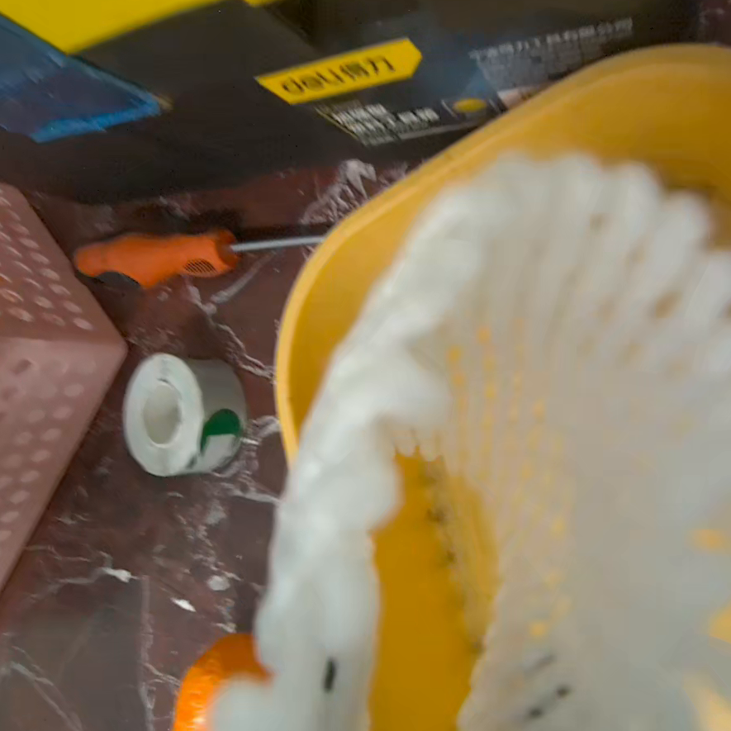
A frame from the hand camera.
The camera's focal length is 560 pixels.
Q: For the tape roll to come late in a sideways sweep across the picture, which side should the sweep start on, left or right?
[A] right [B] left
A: A
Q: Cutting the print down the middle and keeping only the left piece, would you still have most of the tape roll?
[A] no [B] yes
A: B
